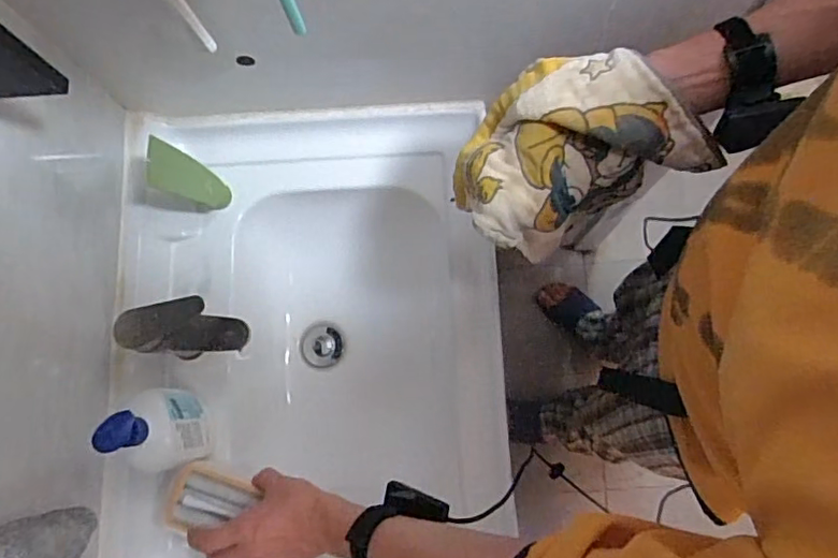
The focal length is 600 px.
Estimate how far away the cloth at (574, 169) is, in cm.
55.0
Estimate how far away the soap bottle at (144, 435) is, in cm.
67.3
